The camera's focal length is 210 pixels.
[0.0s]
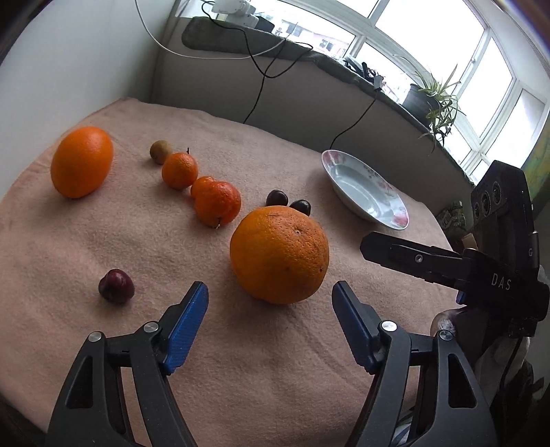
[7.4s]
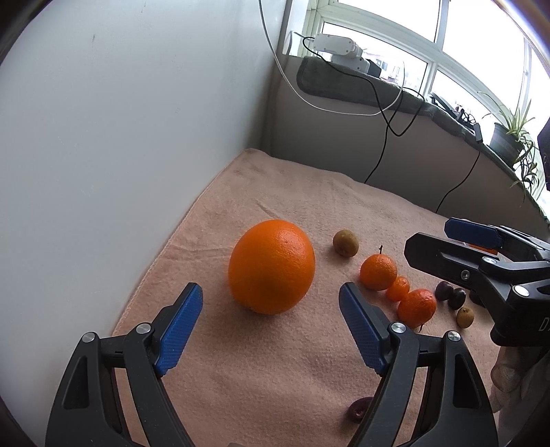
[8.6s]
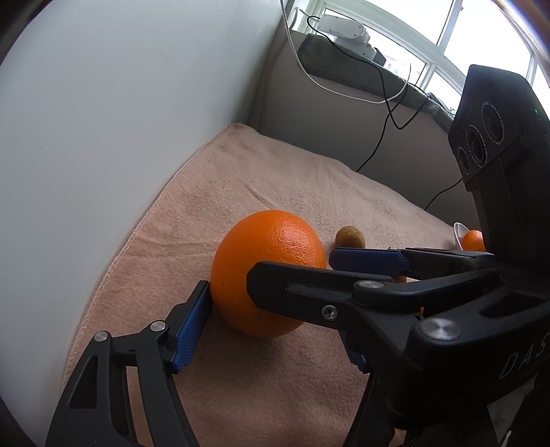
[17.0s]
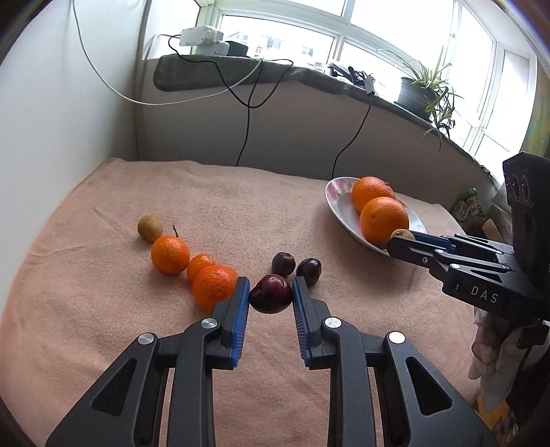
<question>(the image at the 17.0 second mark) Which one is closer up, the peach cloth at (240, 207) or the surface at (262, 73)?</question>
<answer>Closer: the peach cloth at (240, 207)</answer>
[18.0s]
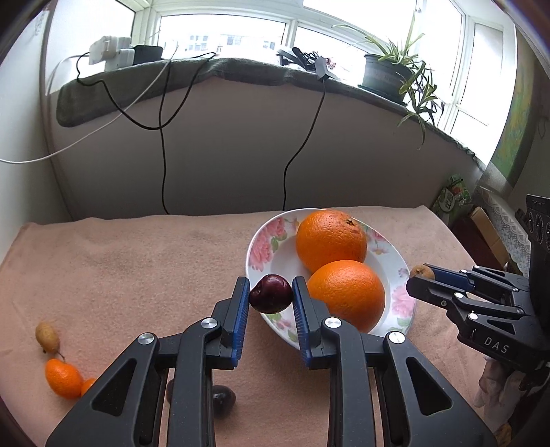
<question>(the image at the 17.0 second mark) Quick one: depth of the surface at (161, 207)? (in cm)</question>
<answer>I'd say 23.8 centimeters.</answer>
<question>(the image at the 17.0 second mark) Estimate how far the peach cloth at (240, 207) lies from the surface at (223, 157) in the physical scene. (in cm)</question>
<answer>Roughly 24.9 centimeters.</answer>
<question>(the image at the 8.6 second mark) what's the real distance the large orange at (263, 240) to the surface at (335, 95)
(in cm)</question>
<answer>It's about 38.7 centimeters.</answer>
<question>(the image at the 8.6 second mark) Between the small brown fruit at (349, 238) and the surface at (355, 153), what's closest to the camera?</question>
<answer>The small brown fruit at (349, 238) is closer to the camera.</answer>
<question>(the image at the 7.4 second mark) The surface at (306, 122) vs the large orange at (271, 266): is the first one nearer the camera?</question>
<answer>No</answer>
